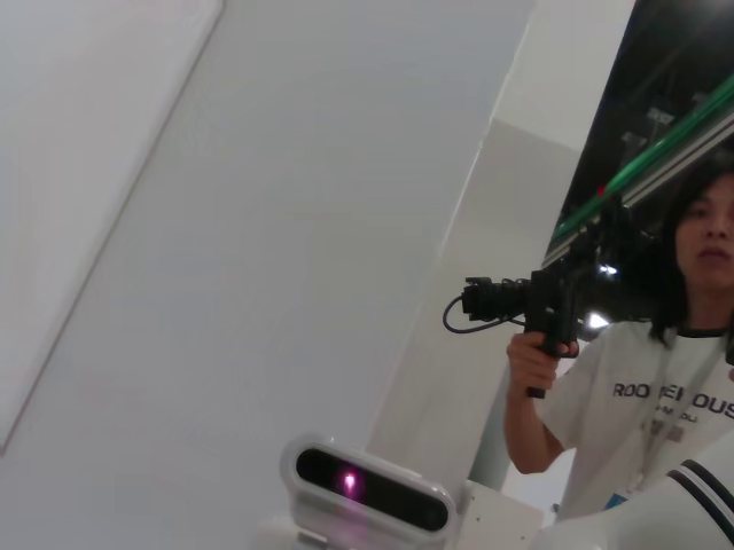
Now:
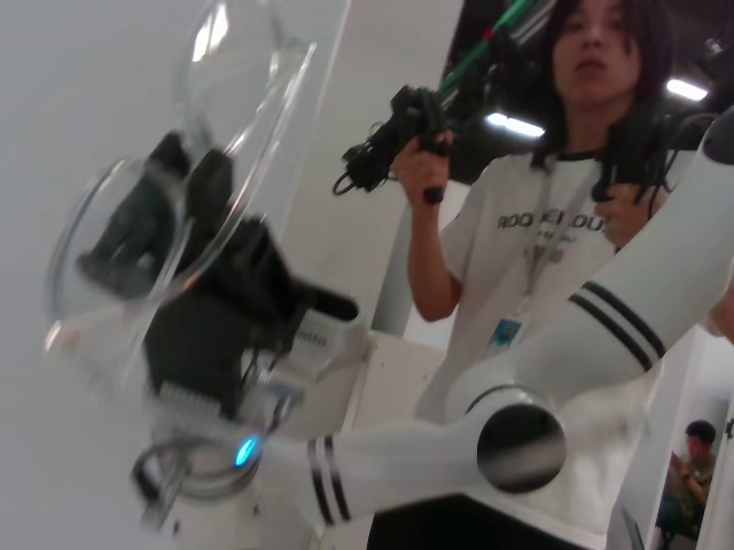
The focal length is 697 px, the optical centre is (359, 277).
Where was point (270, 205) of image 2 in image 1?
[389, 354]
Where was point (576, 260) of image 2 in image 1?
[696, 442]
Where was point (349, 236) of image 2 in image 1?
[456, 380]
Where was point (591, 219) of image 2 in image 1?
[713, 400]
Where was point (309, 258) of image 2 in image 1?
[414, 397]
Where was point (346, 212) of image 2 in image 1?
[456, 356]
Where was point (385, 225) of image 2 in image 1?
[494, 373]
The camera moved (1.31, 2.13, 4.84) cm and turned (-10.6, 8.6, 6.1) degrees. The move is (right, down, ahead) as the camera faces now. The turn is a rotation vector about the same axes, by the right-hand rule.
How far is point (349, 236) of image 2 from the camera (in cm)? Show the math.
Same point in image 1: (456, 380)
Lens distortion: small
With the camera's turn undone = (456, 380) rotated by (10.6, -8.6, -6.1) degrees = (354, 245)
Shift in y = 245 - 236 = 9 px, too small to triangulate
Estimated depth ≈ 191.5 cm
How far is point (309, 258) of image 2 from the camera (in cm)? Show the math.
Same point in image 1: (414, 397)
Lens distortion: small
With the camera's turn undone = (414, 397) rotated by (10.6, -8.6, -6.1) degrees = (314, 266)
Shift in y = 266 - 258 = 8 px, too small to triangulate
Estimated depth ≈ 190.0 cm
